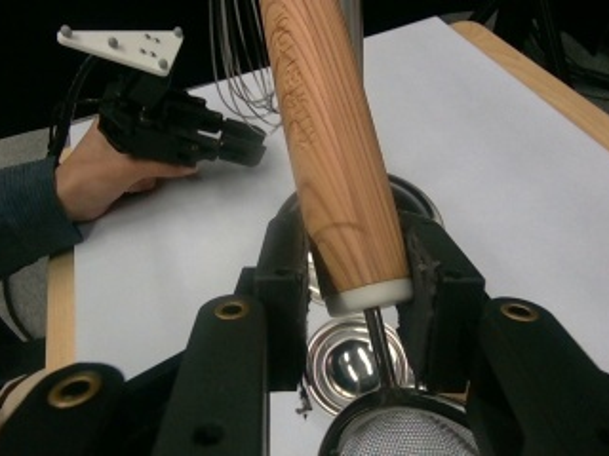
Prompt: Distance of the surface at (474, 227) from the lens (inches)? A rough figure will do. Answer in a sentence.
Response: I'd estimate 14 inches.

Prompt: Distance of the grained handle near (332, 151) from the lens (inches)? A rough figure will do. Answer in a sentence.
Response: I'd estimate 4 inches.

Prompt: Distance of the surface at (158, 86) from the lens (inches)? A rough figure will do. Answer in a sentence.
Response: I'd estimate 13 inches.

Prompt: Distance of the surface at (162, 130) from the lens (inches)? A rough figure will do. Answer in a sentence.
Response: I'd estimate 13 inches.

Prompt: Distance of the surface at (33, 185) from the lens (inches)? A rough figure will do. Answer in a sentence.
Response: I'd estimate 14 inches.

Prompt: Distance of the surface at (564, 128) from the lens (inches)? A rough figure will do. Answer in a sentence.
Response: I'd estimate 16 inches.

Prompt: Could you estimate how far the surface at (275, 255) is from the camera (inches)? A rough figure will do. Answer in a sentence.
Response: I'd estimate 3 inches.

